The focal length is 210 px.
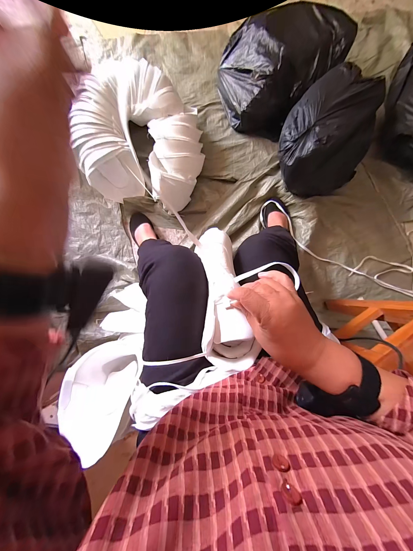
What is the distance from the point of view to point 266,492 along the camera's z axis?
0.479ft

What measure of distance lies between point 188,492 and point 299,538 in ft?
0.248

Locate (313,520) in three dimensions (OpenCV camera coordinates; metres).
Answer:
(0.068, 0.156, 0.131)

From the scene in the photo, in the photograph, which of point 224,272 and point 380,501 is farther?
point 224,272

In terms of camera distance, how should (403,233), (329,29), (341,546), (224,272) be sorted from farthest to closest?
1. (403,233)
2. (329,29)
3. (224,272)
4. (341,546)

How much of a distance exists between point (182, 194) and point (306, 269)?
1.830 ft

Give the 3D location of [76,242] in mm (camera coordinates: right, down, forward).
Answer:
(-524, -133, 828)

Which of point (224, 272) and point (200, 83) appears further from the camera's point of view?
point (200, 83)

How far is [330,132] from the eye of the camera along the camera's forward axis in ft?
1.997

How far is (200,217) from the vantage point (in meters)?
0.829

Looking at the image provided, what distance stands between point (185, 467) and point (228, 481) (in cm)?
3.6

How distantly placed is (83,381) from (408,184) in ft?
4.367

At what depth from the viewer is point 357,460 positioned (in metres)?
0.162

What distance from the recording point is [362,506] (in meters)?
0.137

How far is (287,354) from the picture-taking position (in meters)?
0.246

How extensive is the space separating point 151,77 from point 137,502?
1.044 m

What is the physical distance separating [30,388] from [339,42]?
3.928 feet

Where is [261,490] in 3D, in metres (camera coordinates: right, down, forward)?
(0.039, 0.153, 0.146)

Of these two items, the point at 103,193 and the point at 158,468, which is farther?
the point at 103,193

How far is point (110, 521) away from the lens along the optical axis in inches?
5.22

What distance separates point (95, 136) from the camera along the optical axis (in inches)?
28.05

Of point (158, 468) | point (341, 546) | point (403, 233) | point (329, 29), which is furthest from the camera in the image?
point (403, 233)

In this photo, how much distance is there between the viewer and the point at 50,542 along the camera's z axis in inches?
5.39
